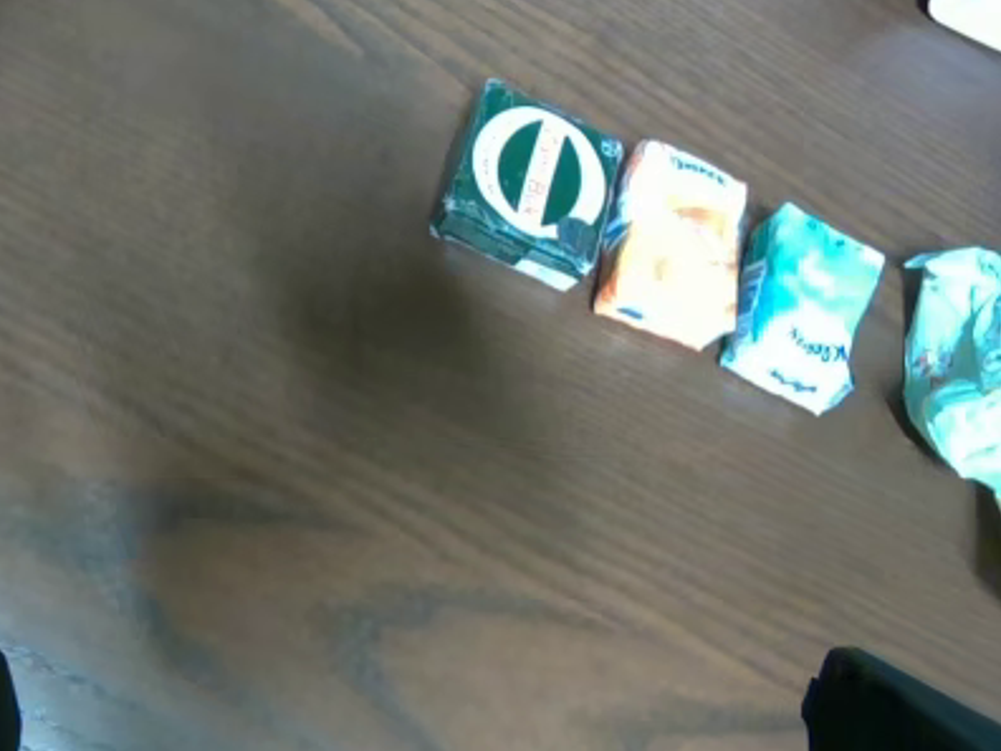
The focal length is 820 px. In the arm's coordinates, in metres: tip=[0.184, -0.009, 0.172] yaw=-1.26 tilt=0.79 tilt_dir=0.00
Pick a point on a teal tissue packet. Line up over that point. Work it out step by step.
Teal tissue packet: pixel (969, 405)
Spot straight below the gripper: (233, 664)
Error right in the picture ≈ 0.285 m
Error up in the picture ≈ 0.101 m
Picture right, in the arm's axes = (cos(yaw), sin(yaw)) = (cos(-1.26), sin(-1.26)) = (0.306, -0.952)
Picture up, in the arm's axes = (-sin(yaw), cos(yaw)) = (0.952, 0.306)
Move = error right · picture right + error up · picture up = 0.285 · (0.306, -0.952) + 0.101 · (0.952, 0.306) = (0.183, -0.240) m
Target = tip + move = (0.184, -0.009) + (0.183, -0.240) = (0.367, -0.249) m
Distance to move = √(0.183² + (-0.240)²) = 0.302 m
Lined up before the move (within 0.02 m)? 0.302 ≥ 0.02, so no
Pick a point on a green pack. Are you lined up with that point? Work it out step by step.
Green pack: pixel (527, 201)
Spot straight below the gripper: (233, 664)
Error right in the picture ≈ 0.096 m
Error up in the picture ≈ 0.167 m
Picture right, in the arm's axes = (cos(yaw), sin(yaw)) = (cos(-1.26), sin(-1.26)) = (0.306, -0.952)
Picture up, in the arm's axes = (-sin(yaw), cos(yaw)) = (0.952, 0.306)
Move = error right · picture right + error up · picture up = 0.096 · (0.306, -0.952) + 0.167 · (0.952, 0.306) = (0.188, -0.040) m
Target = tip + move = (0.184, -0.009) + (0.188, -0.040) = (0.372, -0.049) m
Distance to move = √(0.188² + (-0.040)²) = 0.192 m
Lined up (within 0.02 m)? 0.192 ≥ 0.02, so no
